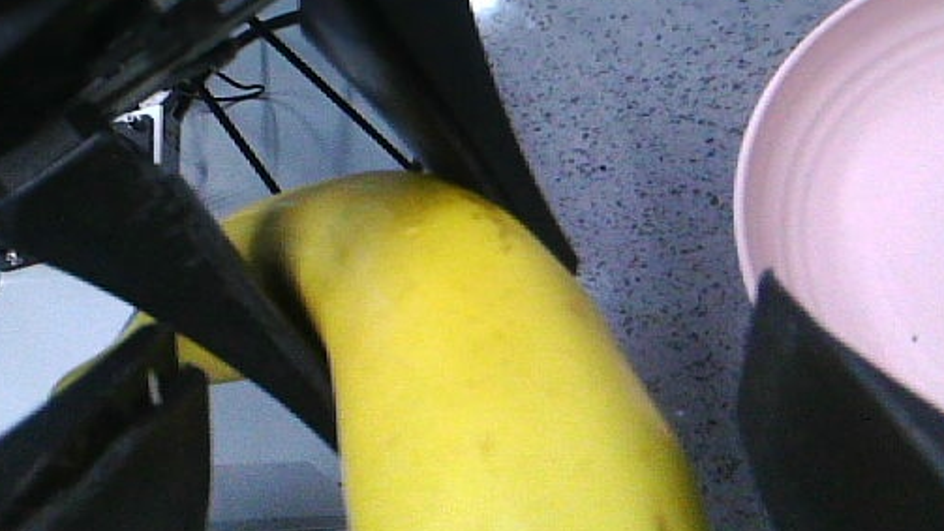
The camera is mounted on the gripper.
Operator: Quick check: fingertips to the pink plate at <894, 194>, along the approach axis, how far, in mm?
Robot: 180mm
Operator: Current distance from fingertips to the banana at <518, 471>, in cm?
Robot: 2.4cm
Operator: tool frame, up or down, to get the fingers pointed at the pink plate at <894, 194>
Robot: Down
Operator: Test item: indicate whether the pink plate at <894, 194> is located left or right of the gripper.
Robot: Right
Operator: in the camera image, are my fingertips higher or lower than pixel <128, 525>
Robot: Higher
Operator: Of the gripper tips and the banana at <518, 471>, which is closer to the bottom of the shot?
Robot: The banana at <518, 471>
